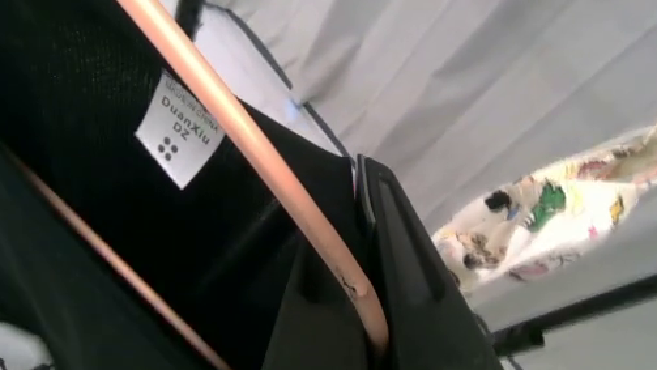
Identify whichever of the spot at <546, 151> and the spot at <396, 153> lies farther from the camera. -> The spot at <396, 153>
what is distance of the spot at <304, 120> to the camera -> 1.63 metres
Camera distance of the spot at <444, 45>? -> 1.24 metres
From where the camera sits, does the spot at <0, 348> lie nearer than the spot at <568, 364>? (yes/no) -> Yes
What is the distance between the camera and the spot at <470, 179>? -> 1.36 metres
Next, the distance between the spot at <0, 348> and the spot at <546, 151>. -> 1.39 metres
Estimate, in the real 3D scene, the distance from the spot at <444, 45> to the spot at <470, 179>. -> 0.42 metres
